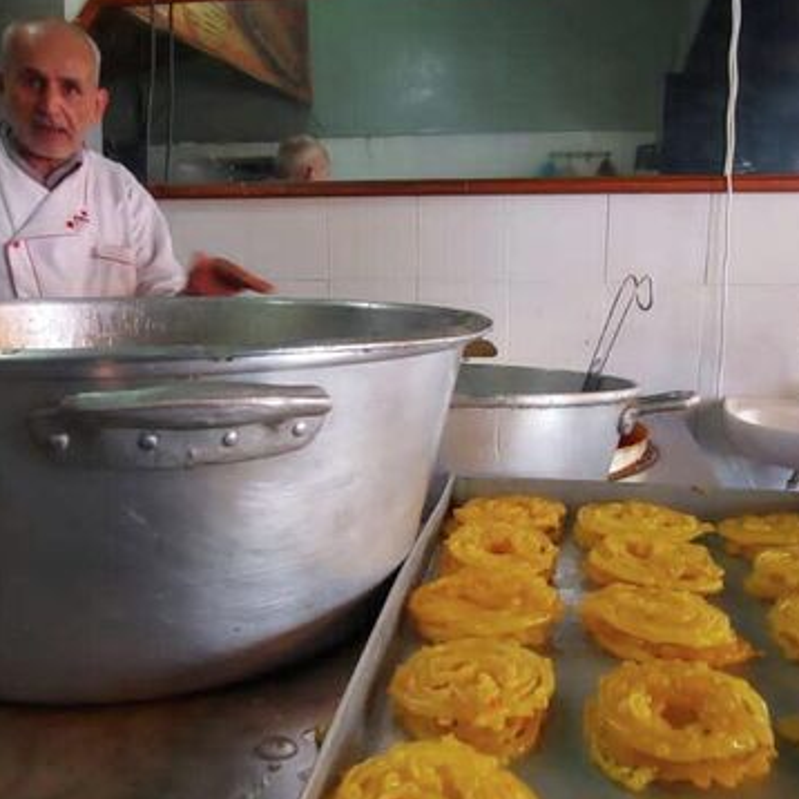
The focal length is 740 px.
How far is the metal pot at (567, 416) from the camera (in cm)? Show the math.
Edges: (456, 378), (694, 403)
True size ≈ 32.9 cm
Apparent size = √((694 − 456)² + (403 − 378)²) = 239 px
Distance = focal length × true size / apparent size = 740 × 32.9 / 239 = 101.9 cm
